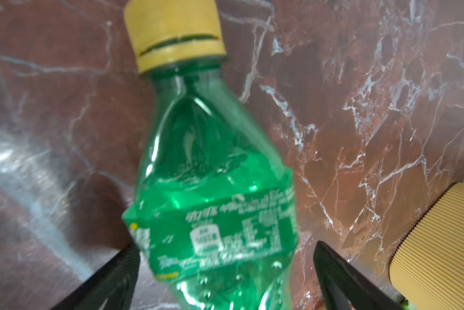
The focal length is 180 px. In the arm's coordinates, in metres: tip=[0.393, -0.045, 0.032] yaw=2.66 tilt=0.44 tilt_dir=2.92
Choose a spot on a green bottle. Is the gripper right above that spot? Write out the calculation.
Green bottle: pixel (210, 218)
Spot straight below the gripper: (224, 254)
Offset right in the picture ≈ -0.012 m
Offset up in the picture ≈ 0.036 m
Picture right, in the arm's axes = (cos(yaw), sin(yaw)) = (cos(2.66), sin(2.66)) = (-0.886, 0.463)
Picture up, in the arm's axes = (-sin(yaw), cos(yaw)) = (-0.463, -0.886)
Move = offset right * picture right + offset up * picture up = -0.012 * (-0.886, 0.463) + 0.036 * (-0.463, -0.886) = (-0.006, -0.037) m
Goal = tip + move = (0.393, -0.045) + (-0.006, -0.037) = (0.387, -0.082) m
Length of the move = sqrt((-0.006)^2 + (-0.037)^2) = 0.037 m
Lined up (within 0.02 m)? 0.037 >= 0.02, so no
